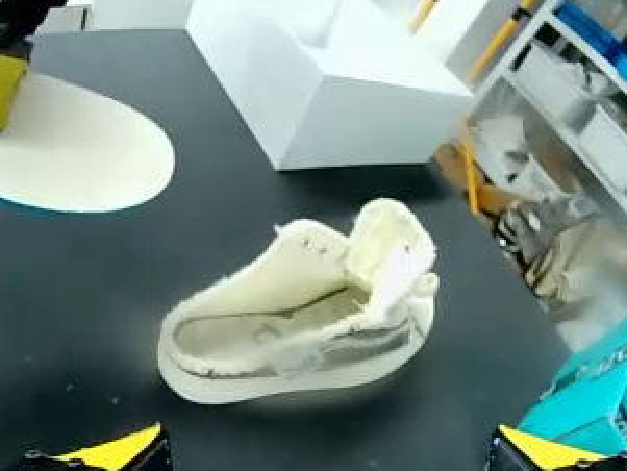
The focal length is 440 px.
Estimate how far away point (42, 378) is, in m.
0.267
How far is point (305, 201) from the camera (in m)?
0.505
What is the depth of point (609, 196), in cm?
202.4
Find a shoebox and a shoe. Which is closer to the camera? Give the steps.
Shoebox: at (325, 78), depth ≈ 41.9 cm
Shoe: at (355, 282), depth ≈ 37.5 cm
Compare the depths: 37.5 < 41.9
Closer: shoe
